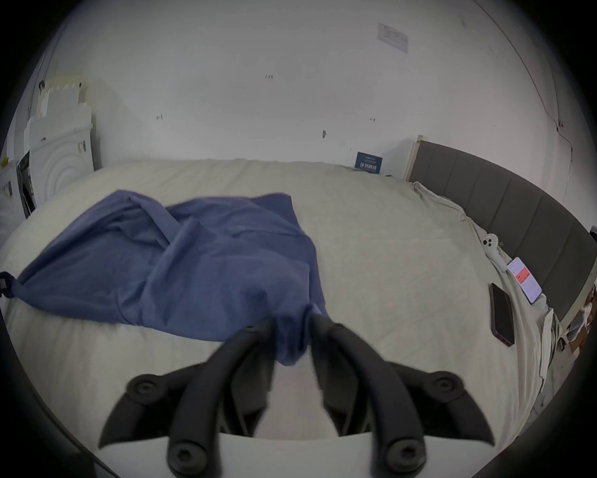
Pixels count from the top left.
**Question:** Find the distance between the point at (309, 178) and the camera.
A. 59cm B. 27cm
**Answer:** A

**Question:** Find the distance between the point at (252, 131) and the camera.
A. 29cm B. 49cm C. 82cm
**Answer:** C

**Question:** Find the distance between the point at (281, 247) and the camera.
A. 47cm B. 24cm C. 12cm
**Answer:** B

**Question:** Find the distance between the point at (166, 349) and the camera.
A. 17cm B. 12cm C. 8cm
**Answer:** B

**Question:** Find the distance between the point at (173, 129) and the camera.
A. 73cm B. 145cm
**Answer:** A

